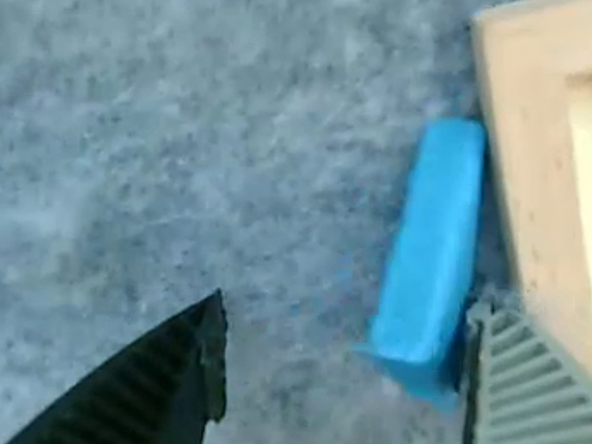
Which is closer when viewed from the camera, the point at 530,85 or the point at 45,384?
the point at 530,85

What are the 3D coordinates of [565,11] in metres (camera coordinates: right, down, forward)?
(0.033, -0.026, 0.097)

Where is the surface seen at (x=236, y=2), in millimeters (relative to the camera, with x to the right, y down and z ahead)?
(-8, -29, 103)

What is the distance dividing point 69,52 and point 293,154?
0.034 m

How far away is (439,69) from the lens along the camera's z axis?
0.107 m

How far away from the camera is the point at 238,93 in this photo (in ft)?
0.356

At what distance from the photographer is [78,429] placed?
0.095 m

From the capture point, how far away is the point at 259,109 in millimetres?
109

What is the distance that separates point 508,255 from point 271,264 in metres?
0.035

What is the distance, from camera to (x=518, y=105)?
4.00 inches

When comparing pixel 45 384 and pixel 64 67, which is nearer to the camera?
pixel 64 67

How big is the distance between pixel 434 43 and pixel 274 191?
0.031 m

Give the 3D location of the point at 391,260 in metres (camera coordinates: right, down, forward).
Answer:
(0.013, 0.005, 0.109)

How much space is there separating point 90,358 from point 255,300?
1.15 inches

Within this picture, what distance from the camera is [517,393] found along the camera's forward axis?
0.325ft

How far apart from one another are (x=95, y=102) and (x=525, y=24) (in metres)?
0.058

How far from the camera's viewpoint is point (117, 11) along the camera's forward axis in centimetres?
10.3

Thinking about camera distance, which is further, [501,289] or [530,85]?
[501,289]

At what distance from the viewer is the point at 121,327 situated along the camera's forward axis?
124 millimetres

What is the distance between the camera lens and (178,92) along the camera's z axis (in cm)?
10.8

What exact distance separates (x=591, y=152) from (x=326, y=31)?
0.041 metres
